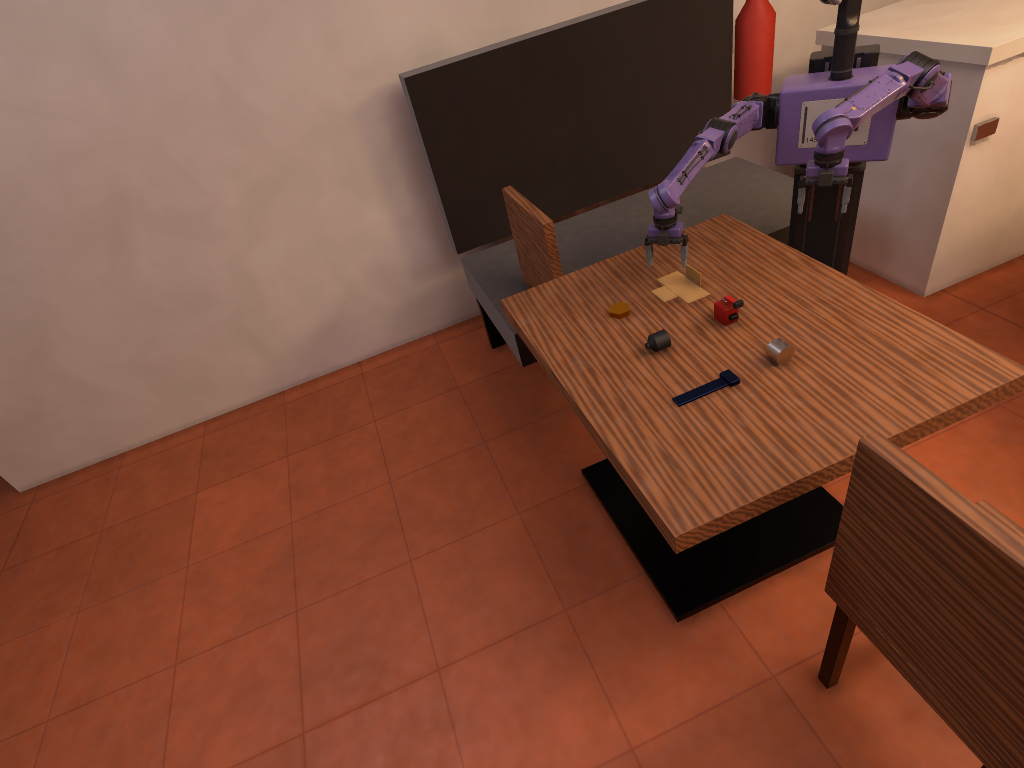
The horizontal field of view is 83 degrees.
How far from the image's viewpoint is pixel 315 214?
2.83m

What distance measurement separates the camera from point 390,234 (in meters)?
3.00

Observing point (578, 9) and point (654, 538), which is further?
point (578, 9)

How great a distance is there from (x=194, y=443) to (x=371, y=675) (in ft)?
6.01

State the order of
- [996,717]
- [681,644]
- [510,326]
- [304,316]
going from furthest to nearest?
[304,316] > [510,326] > [681,644] > [996,717]

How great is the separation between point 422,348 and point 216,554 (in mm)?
1463

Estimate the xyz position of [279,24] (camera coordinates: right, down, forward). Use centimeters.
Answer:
(-95.3, -147.3, 237.3)

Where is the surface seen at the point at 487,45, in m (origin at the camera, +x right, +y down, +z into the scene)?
(-0.113, -1.563, 2.674)

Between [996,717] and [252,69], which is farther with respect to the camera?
[252,69]

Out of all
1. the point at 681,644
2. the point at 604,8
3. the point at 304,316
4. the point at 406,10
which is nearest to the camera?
the point at 681,644

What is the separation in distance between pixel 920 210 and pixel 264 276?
307.6cm

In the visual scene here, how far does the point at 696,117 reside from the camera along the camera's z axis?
9.755 ft

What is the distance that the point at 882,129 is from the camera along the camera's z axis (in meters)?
1.80

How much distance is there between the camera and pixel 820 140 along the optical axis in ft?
4.72

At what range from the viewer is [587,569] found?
2019 millimetres

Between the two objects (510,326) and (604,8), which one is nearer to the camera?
(510,326)

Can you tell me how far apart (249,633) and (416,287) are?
1.87 m

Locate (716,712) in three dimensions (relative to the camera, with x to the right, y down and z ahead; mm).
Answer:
(565, 908, 1601)

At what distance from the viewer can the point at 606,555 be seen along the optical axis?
2045mm

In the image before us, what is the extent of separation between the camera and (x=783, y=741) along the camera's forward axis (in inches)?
59.70

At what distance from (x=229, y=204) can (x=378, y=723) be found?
225.9cm

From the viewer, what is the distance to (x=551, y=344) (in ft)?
5.71

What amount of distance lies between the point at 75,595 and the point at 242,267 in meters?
1.61
